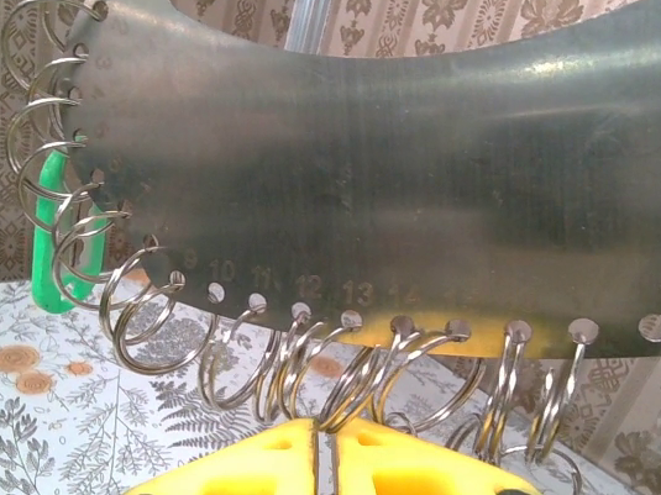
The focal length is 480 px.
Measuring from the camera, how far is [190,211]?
96 mm

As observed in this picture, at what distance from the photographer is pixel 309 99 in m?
0.084

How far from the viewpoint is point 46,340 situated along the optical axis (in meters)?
0.457

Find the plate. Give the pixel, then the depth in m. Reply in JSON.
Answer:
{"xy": [415, 169], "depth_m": 0.079}

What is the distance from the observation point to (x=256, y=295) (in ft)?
0.311

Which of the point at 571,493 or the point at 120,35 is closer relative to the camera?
the point at 120,35

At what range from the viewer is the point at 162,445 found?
0.378 meters

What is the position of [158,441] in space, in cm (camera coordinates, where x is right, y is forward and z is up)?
(-13.8, 37.9, -15.5)

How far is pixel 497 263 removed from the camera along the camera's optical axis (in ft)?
0.251

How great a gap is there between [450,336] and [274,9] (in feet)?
2.498

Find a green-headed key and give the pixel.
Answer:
(48, 262)

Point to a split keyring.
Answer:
(150, 317)

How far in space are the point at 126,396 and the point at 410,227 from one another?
1.347 ft

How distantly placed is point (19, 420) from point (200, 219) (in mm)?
368

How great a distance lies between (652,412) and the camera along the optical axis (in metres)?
0.502

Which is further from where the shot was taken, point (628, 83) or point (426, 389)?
point (426, 389)

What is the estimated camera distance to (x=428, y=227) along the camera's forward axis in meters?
0.079

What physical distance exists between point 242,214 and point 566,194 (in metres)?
0.055

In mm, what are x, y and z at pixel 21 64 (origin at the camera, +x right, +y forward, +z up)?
(-347, 531, 205)

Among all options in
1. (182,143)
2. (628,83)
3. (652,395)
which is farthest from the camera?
(652,395)
